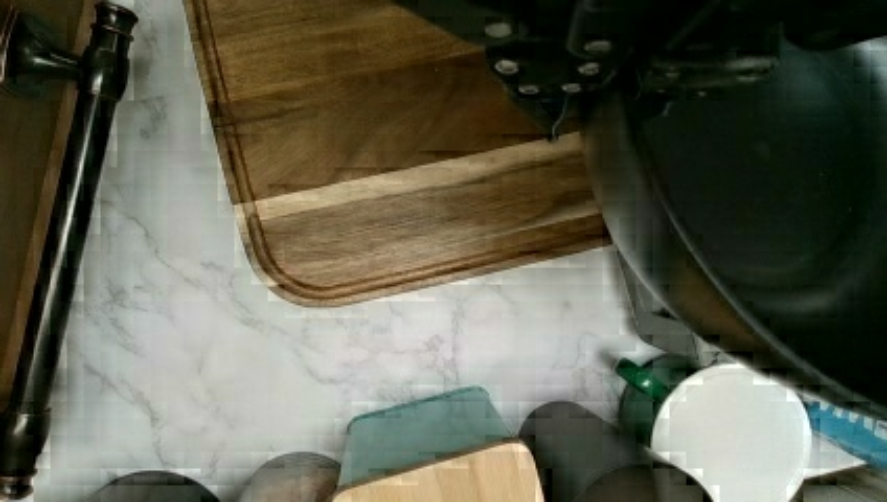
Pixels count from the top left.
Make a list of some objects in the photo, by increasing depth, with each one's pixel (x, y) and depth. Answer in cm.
- black metal handle: [101, 74], 39.2 cm
- wooden cutting board: [32, 132], 42.0 cm
- white round lid: [743, 436], 43.4 cm
- wooden cutting board: [367, 149], 47.6 cm

